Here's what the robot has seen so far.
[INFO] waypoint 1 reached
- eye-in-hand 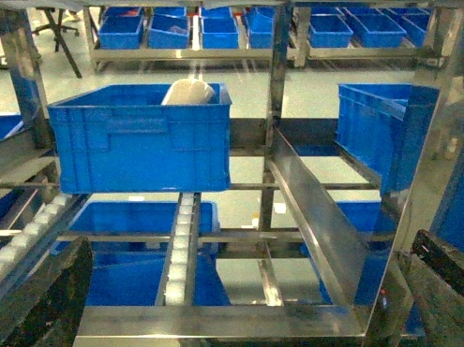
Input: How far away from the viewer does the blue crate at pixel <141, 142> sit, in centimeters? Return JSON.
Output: {"answer_cm": 65.2}
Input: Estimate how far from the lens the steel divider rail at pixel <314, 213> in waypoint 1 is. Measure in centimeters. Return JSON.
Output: {"answer_cm": 63.9}
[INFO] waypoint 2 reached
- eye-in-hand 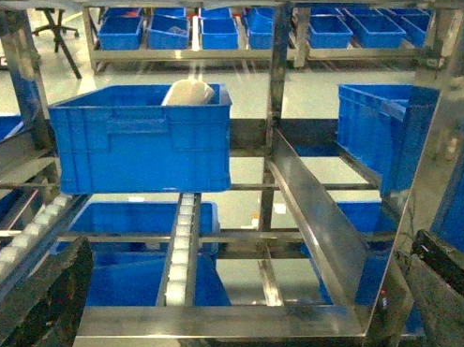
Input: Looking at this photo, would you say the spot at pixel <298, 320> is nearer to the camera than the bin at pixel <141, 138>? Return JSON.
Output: {"answer": true}
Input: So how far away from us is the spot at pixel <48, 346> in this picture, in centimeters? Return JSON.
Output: {"answer_cm": 7.7}
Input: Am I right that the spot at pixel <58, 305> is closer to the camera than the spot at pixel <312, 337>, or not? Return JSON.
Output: {"answer": true}
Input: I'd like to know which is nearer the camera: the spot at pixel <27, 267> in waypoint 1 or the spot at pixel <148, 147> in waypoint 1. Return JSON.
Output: {"answer": "spot at pixel <27, 267> in waypoint 1"}
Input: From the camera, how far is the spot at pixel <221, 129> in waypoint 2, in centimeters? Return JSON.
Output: {"answer_cm": 65.4}
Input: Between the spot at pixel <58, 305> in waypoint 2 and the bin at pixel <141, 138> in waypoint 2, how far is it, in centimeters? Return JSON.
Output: {"answer_cm": 59.0}
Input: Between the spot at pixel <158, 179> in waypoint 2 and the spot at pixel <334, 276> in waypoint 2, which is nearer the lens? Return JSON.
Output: {"answer": "spot at pixel <334, 276> in waypoint 2"}
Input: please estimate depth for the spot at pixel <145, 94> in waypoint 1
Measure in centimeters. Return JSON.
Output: {"answer_cm": 102.7}
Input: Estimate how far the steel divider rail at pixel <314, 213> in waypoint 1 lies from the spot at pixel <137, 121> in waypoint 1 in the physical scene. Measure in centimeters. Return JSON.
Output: {"answer_cm": 33.5}
